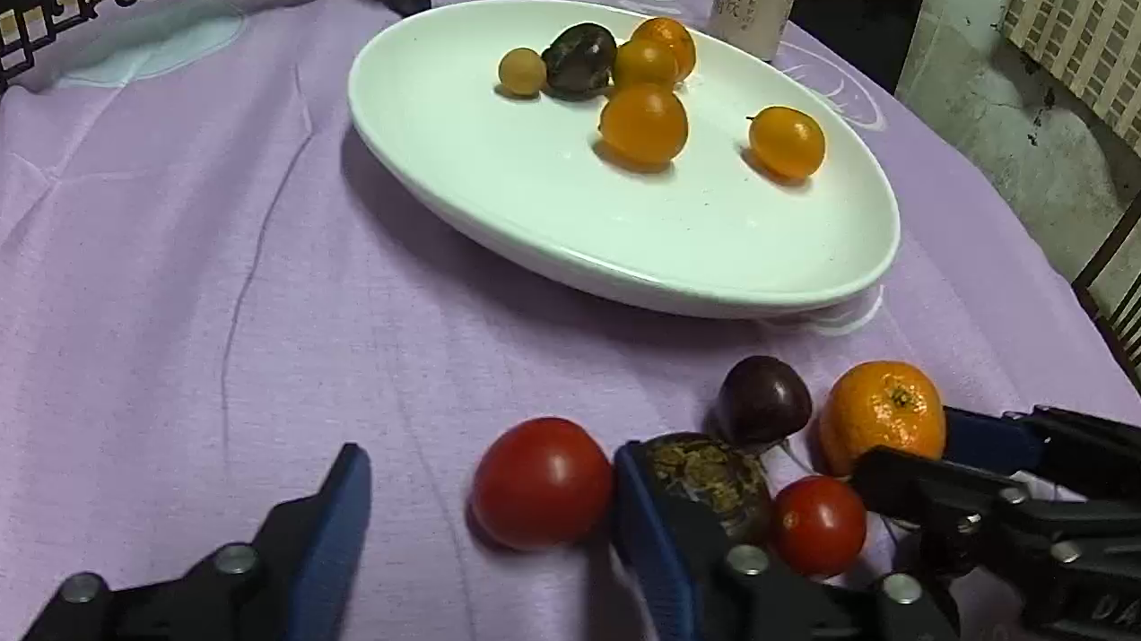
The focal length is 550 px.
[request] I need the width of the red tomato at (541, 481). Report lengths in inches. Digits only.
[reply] 1.2
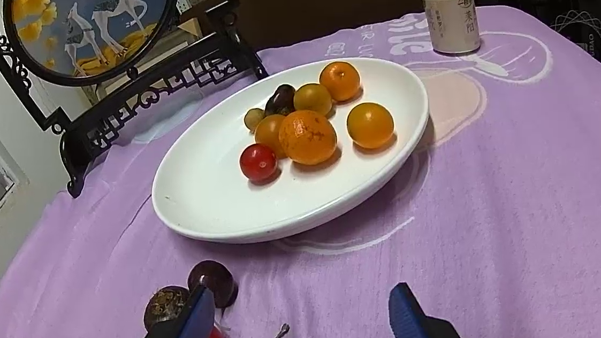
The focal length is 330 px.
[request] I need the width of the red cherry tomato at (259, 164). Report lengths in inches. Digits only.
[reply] 1.2
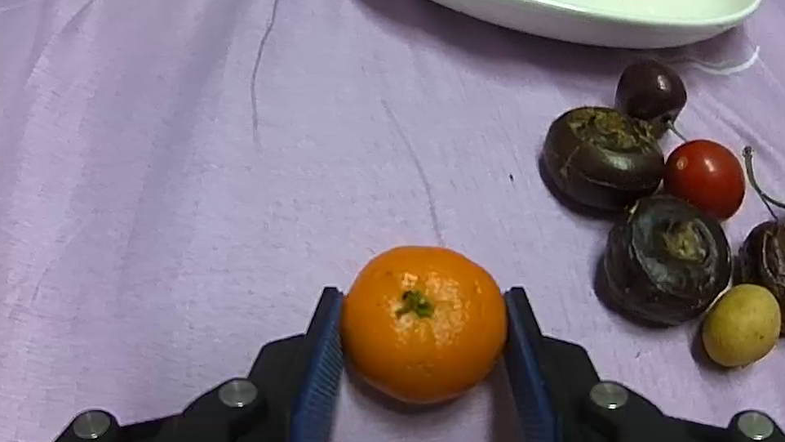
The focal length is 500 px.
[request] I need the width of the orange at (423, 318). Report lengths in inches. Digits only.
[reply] 1.4
